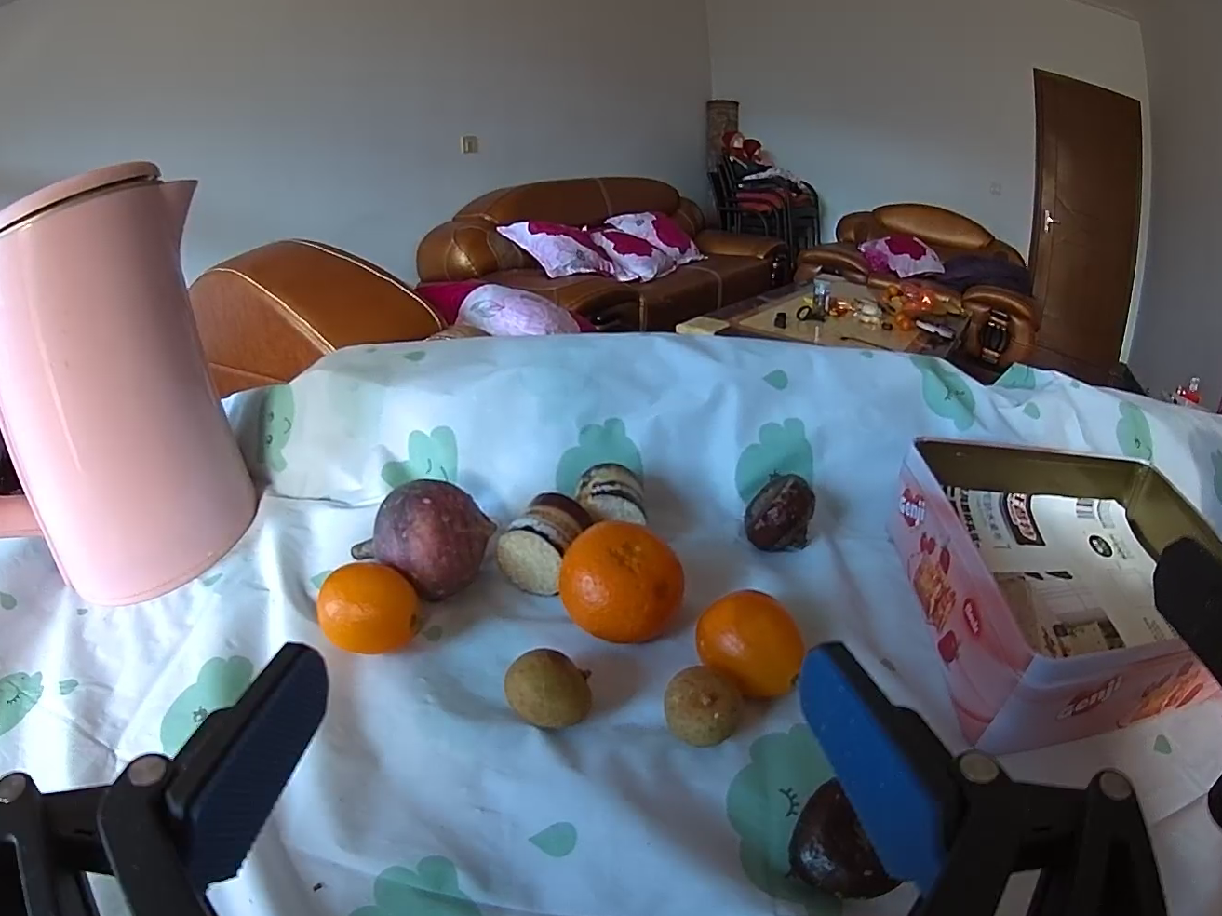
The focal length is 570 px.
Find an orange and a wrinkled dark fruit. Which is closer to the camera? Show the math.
Orange: at (622, 581), depth ≈ 19.8 cm
Wrinkled dark fruit: at (834, 858), depth ≈ 10.5 cm
Comparison: 10.5 < 19.8
Answer: wrinkled dark fruit
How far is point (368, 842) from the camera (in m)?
0.139
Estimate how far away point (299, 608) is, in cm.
22.3
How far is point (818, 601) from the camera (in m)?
0.217
